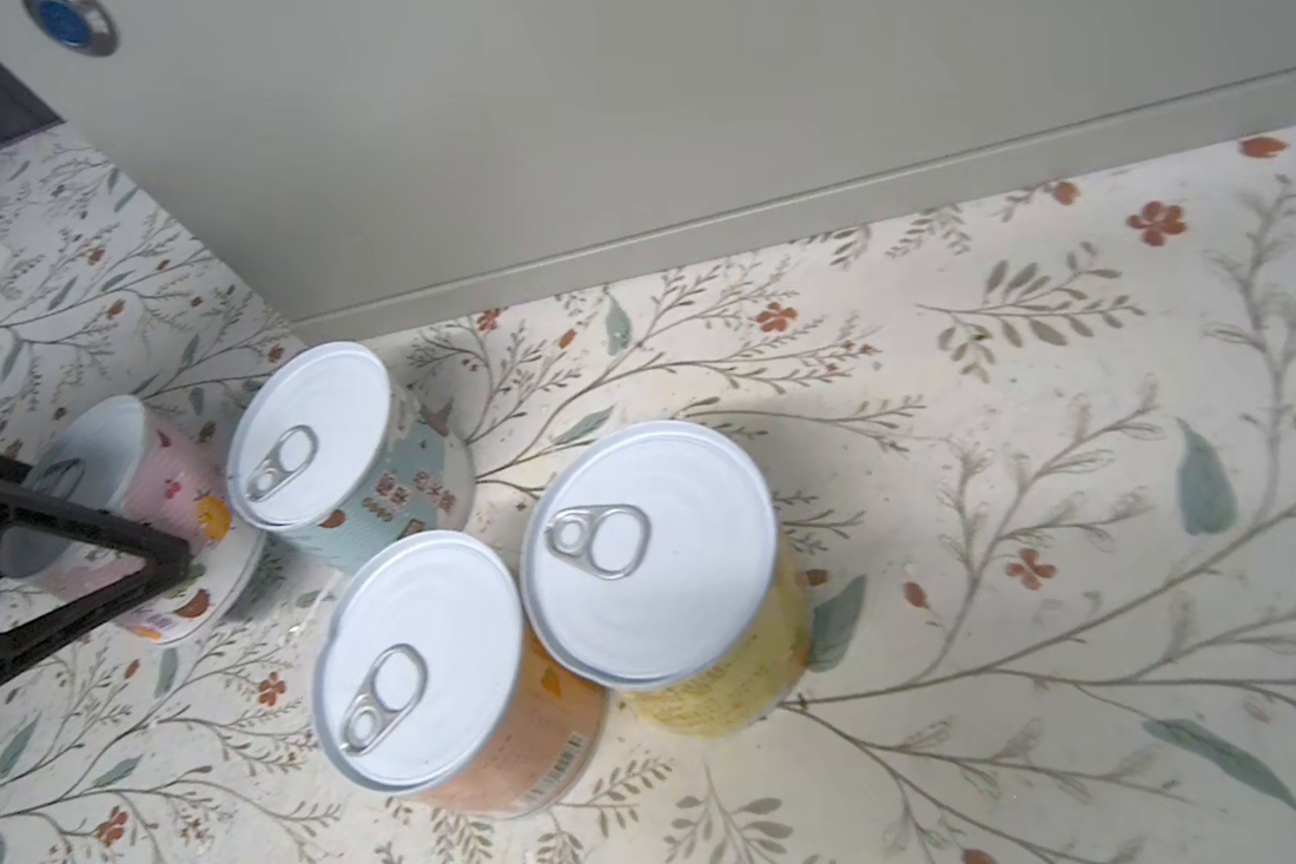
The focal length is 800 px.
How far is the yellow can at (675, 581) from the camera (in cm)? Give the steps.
Real span ≈ 7.3 cm
Edges: (536, 630), (786, 543)
Apparent span = √((786 - 536)² + (630 - 543)²) = 265 px
Distance from the camera = focal length × real span / apparent span = 800 × 7.3 / 265 = 22.0 cm
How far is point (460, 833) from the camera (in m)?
0.27
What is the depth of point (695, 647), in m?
0.21
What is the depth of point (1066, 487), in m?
0.24
